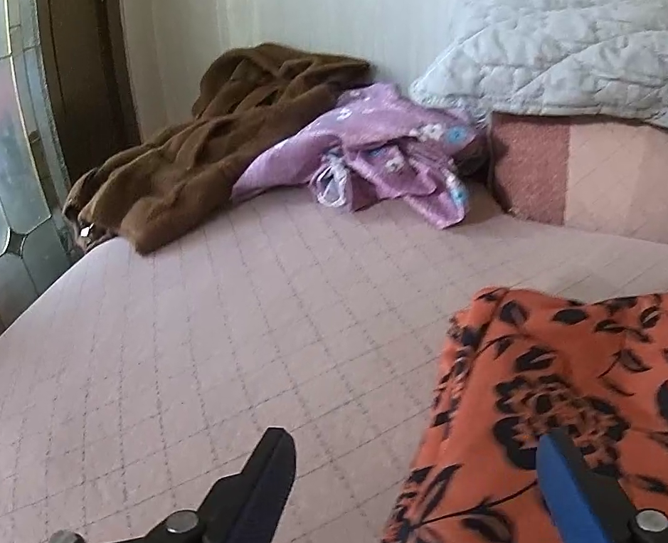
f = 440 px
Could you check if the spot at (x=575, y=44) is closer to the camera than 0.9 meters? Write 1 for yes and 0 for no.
1
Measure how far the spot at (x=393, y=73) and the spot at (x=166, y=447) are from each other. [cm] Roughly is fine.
approx 77 centimeters
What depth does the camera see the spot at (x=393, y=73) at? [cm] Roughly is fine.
80 centimeters.
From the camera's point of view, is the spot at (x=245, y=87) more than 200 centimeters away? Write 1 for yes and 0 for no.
0
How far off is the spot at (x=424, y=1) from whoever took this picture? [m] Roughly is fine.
Its depth is about 0.70 meters.
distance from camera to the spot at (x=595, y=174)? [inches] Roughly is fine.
Roughly 19 inches.
